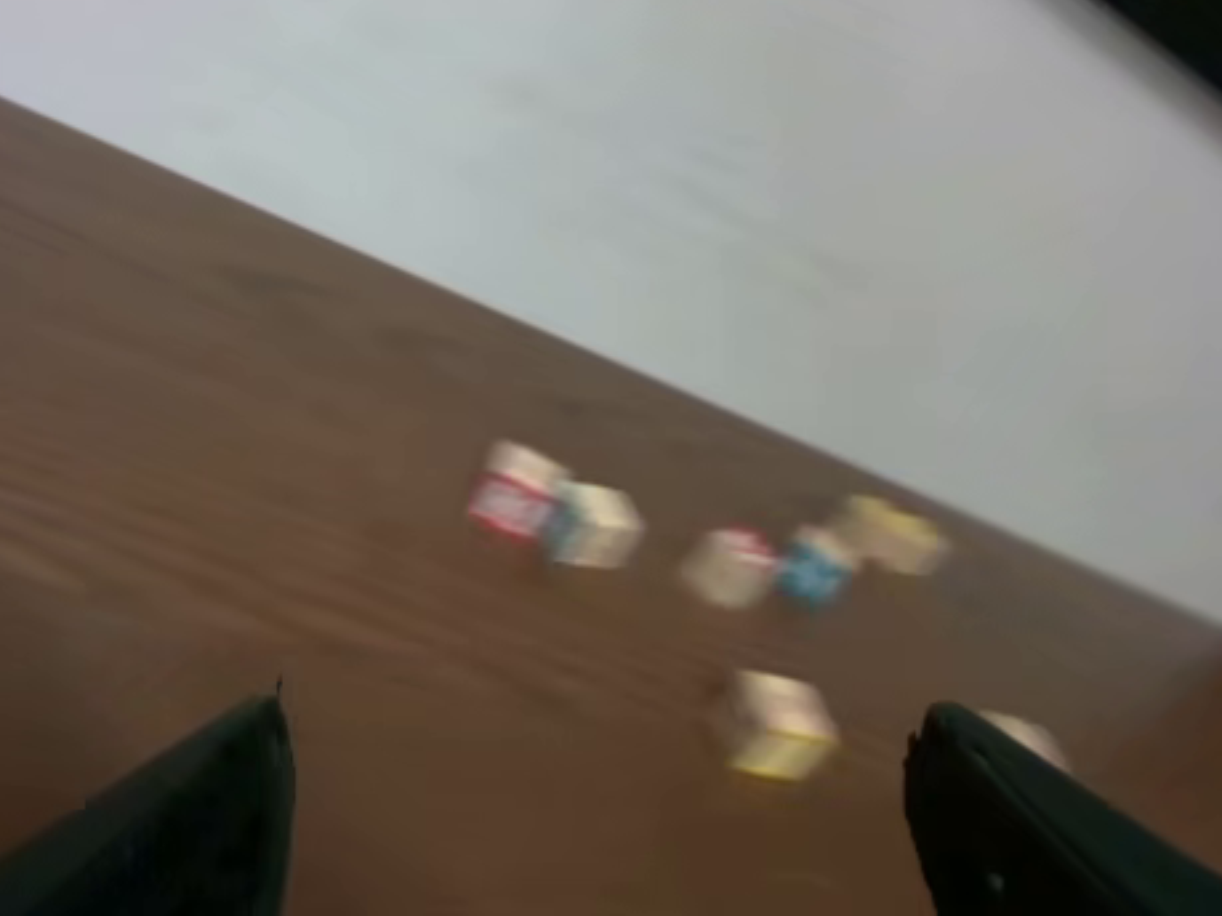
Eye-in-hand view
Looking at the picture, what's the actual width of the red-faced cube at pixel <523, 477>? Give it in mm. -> 36 mm
